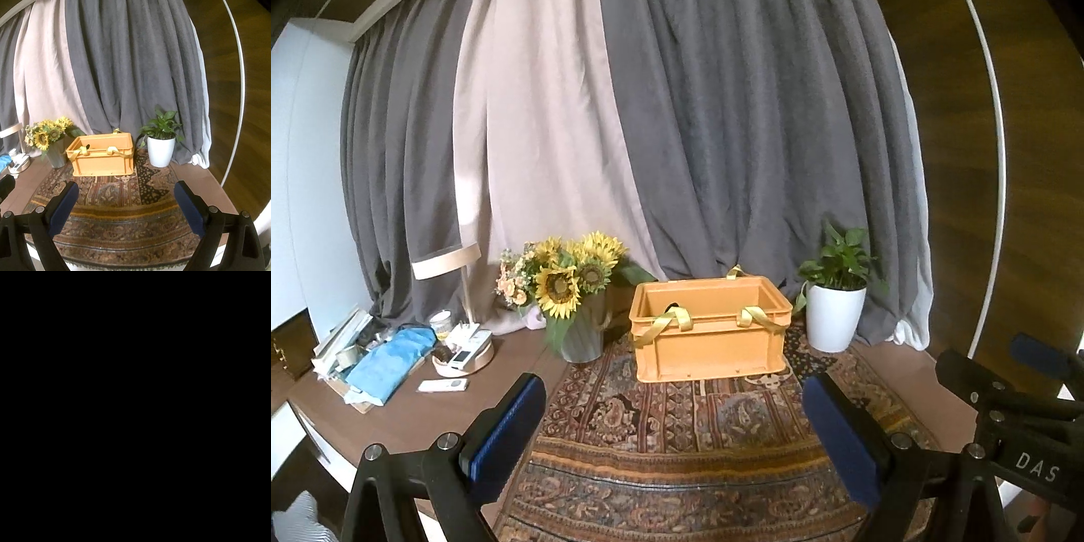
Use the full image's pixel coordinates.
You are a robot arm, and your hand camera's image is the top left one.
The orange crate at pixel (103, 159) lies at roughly 56 centimetres from the camera.
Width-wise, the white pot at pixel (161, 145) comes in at 12 centimetres.
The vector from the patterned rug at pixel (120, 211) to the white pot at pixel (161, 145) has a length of 33 centimetres.
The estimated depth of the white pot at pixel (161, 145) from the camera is 58 centimetres.
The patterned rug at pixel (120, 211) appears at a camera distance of 41 centimetres.
